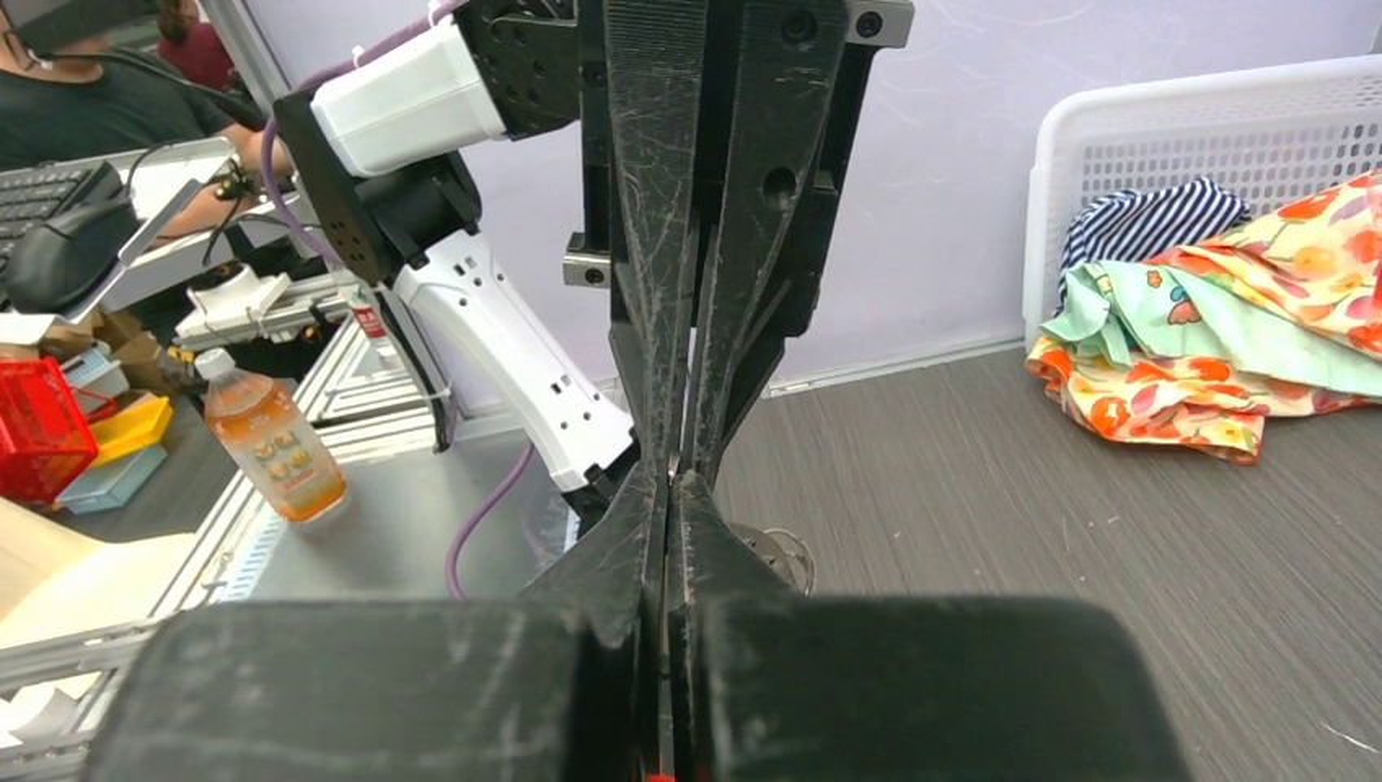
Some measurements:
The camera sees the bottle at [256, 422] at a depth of 69.7 cm.
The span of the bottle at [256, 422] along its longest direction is 20.4 cm.
